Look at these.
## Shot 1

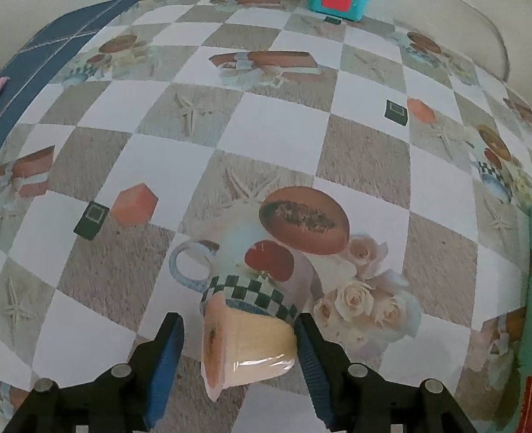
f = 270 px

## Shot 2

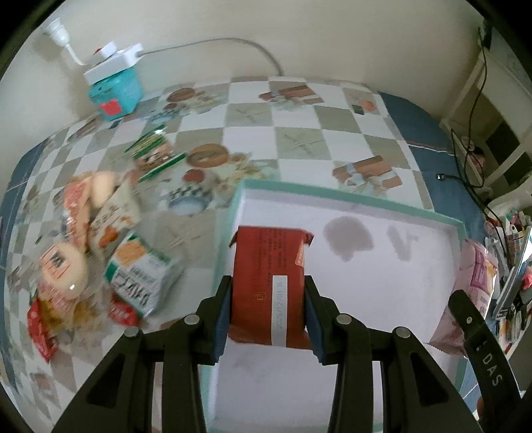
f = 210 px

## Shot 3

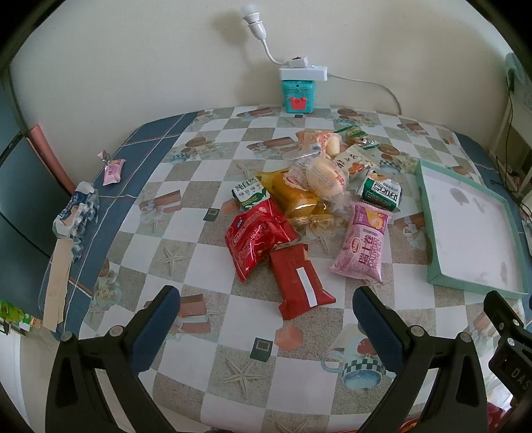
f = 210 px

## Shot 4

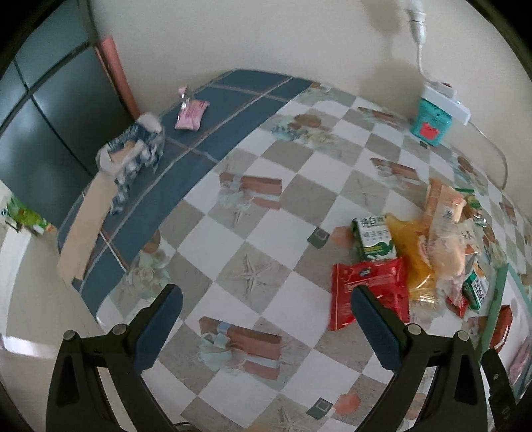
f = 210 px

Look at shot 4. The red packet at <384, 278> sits 0.17 meters from the camera.
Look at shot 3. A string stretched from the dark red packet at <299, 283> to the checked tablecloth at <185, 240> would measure 0.18 meters.
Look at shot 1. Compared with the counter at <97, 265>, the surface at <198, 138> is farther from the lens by 0.04 meters.
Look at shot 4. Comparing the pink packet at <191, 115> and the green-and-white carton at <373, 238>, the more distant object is the pink packet.
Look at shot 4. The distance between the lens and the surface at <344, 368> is 0.17 meters.
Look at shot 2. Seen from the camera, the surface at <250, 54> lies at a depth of 0.26 meters.
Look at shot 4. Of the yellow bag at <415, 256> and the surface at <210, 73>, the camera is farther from the surface at <210, 73>.
